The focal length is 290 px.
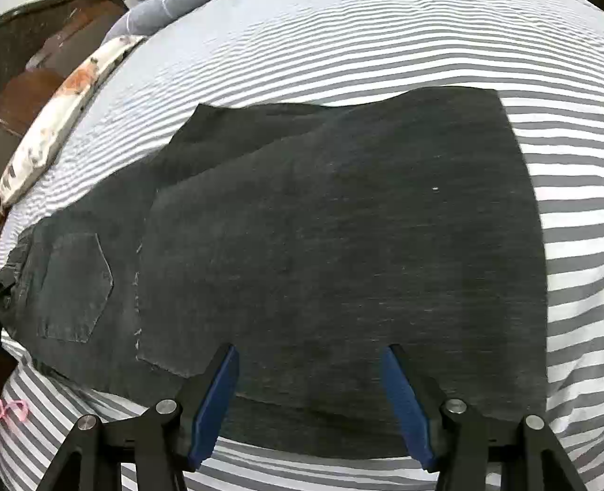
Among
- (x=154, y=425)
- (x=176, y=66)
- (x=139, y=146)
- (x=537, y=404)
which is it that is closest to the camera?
(x=154, y=425)

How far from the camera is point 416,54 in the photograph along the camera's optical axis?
0.668 feet

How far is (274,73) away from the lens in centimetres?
25.3

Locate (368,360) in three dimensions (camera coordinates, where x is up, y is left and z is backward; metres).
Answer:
(-0.055, -0.032, -0.130)

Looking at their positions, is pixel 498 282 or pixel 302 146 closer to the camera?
pixel 498 282

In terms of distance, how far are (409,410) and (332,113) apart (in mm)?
186

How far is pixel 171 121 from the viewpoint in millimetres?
287

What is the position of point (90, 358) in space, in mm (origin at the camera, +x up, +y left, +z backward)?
(-95, 193, -196)

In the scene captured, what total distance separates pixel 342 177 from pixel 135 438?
0.159 metres

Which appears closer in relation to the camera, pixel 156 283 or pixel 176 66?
pixel 156 283

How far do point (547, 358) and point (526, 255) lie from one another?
2.11 inches

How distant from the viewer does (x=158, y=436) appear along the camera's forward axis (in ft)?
0.186

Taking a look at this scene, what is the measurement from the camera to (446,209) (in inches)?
5.46

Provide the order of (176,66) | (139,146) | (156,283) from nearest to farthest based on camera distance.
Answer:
1. (156,283)
2. (139,146)
3. (176,66)

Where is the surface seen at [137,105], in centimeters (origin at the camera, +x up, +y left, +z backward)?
(22.8, 26.0, -36.8)

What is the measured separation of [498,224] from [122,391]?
0.280 m

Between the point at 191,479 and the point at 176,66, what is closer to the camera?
the point at 191,479

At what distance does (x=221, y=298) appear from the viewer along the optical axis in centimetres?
16.6

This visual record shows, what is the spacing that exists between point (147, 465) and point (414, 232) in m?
0.145

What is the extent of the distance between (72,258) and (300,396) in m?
0.277

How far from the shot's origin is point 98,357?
0.631 feet

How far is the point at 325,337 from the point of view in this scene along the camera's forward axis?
0.141 m

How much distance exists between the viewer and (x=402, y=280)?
0.445 ft
